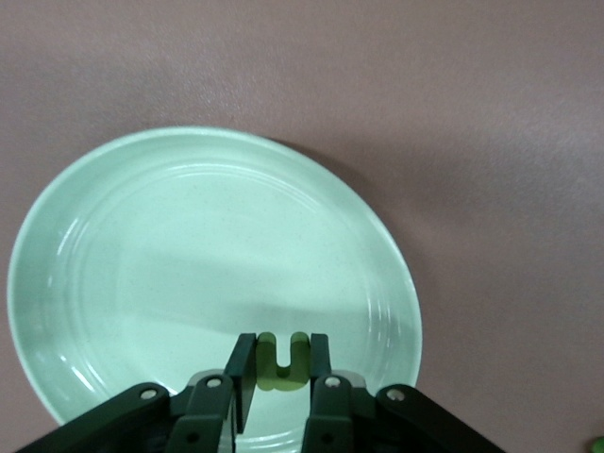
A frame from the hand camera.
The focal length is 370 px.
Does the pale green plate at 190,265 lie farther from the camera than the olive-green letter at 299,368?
yes

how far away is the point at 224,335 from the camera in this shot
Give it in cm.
roughly 19.6 cm

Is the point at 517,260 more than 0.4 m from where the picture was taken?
no

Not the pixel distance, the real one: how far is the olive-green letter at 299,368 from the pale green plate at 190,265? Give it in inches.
roughly 3.1 in

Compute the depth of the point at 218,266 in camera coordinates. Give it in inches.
roughly 7.3 in

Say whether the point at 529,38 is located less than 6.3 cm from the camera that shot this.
no

